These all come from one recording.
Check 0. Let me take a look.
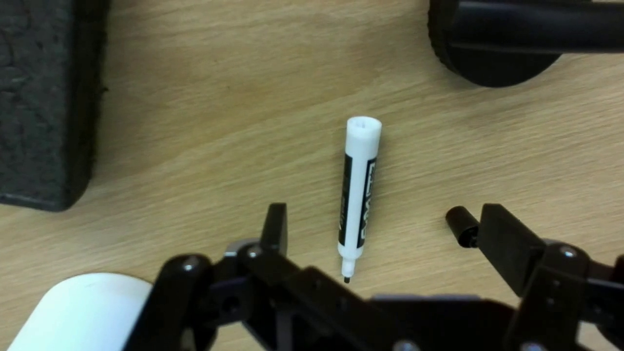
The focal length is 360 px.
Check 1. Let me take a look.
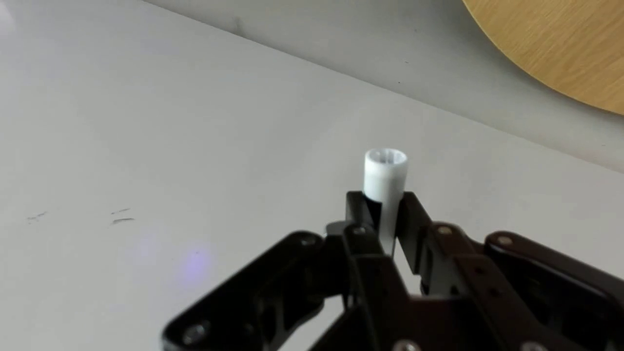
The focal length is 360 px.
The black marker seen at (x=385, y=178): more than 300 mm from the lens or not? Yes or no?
No
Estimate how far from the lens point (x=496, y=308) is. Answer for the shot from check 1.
Approximately 82 mm
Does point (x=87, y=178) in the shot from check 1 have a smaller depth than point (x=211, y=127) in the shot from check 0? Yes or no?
No
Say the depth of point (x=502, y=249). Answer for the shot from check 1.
Approximately 116 mm
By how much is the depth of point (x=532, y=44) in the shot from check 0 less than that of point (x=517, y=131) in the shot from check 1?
374 mm
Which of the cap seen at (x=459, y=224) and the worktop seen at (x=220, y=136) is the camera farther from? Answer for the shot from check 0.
The cap
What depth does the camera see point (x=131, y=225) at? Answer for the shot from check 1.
Approximately 296 mm
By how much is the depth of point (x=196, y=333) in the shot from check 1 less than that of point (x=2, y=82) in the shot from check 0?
59 mm
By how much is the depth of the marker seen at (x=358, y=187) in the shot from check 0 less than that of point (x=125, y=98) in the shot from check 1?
174 mm
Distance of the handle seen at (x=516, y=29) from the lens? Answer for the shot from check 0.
Approximately 128 mm
